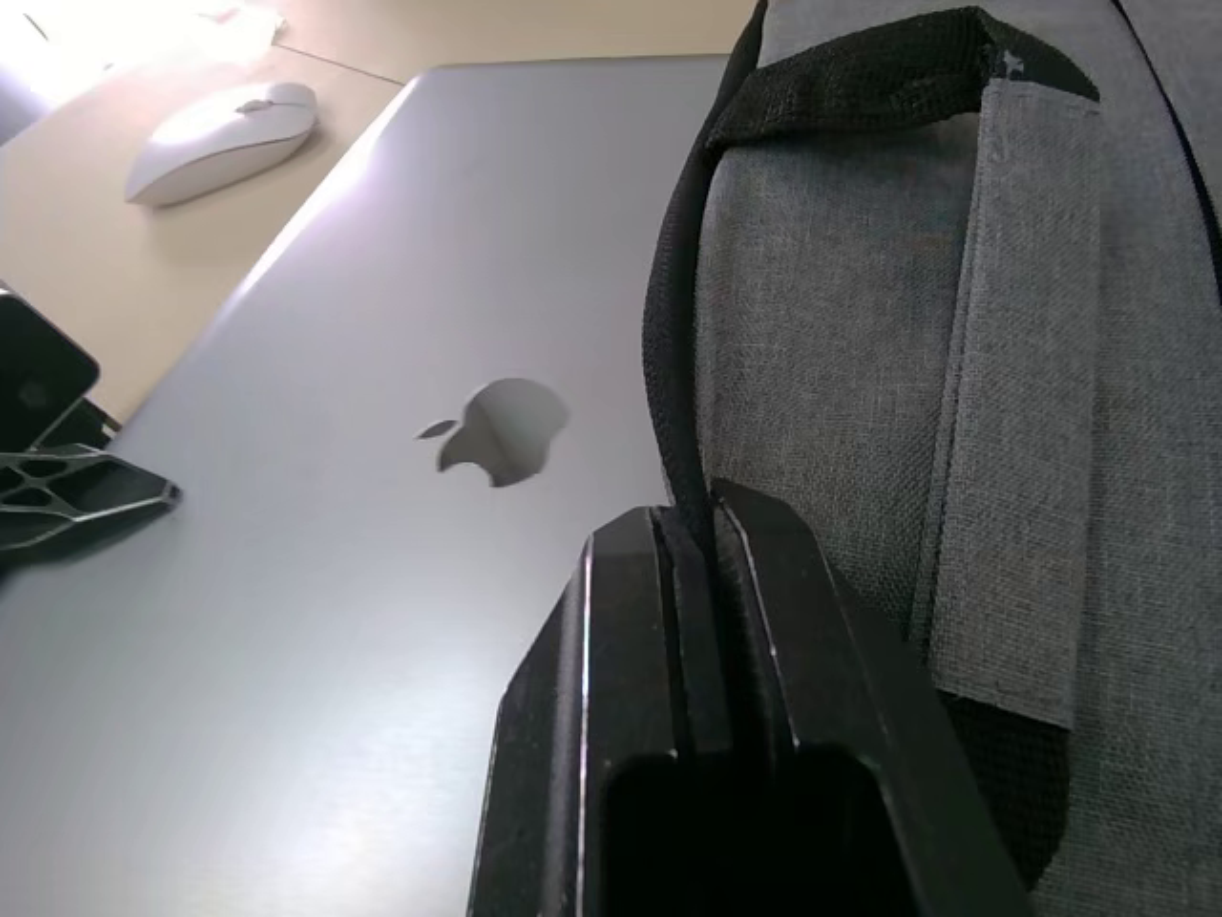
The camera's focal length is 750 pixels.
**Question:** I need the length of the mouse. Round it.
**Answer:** 4 inches

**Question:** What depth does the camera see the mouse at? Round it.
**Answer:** 16 inches

